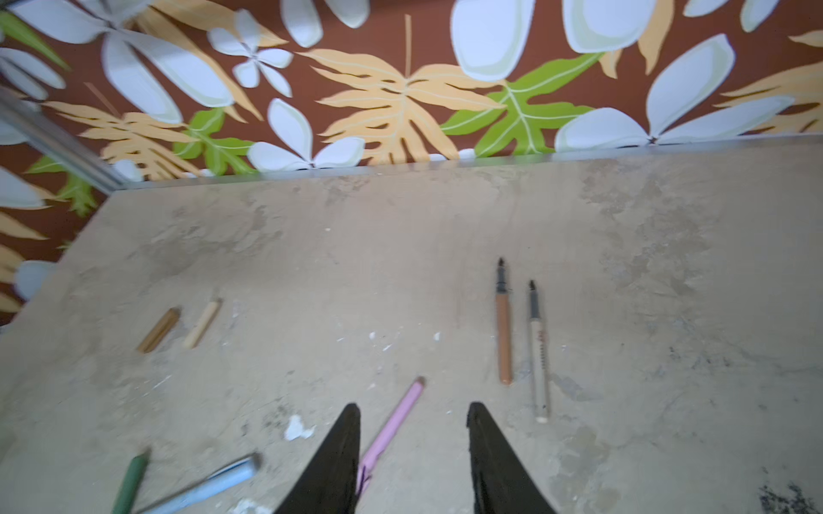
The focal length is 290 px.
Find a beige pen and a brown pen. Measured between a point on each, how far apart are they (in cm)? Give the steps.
Beige pen: pixel (536, 324), depth ≈ 27.7 cm
Brown pen: pixel (504, 327), depth ≈ 28.1 cm
Offset in the image plane ≈ 2.9 cm
Depth offset = 28.1 - 27.7 = 0.4 cm
Total distance = √(offset in the image plane² + depth offset²) = √(2.9² + 0.4²) = 2.9 cm
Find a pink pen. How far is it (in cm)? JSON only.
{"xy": [378, 446], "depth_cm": 25.5}
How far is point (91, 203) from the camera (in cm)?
59.4
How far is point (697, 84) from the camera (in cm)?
31.1
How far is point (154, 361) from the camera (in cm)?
36.6
